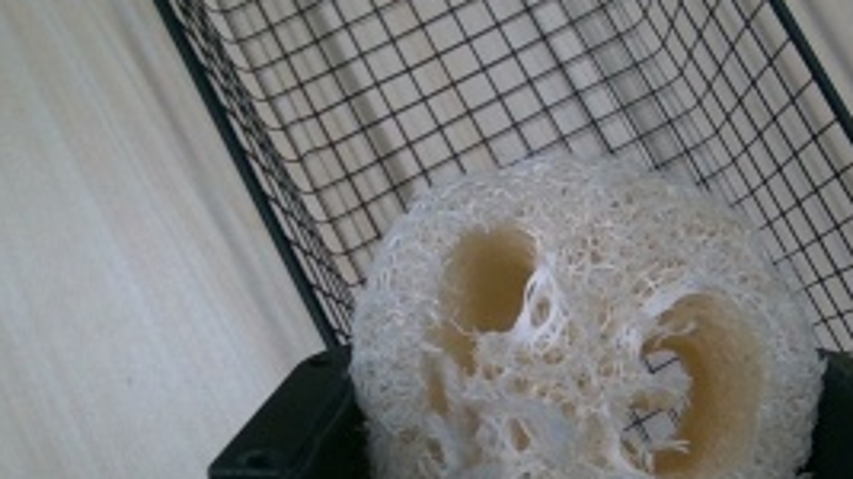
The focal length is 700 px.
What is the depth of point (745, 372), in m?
0.077
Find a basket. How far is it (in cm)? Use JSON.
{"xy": [397, 75], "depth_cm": 25.9}
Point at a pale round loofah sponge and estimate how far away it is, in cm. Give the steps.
Location: (567, 266)
Endpoints: (356, 384), (819, 384)
Size in pixels = 819 - 356 = 463 px
Actual size ≈ 5.4 cm
Depth = focal length · actual size / size in pixels = 700 · 5.4 / 463 = 8.2 cm
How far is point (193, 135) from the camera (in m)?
0.256
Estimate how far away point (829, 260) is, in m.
0.255
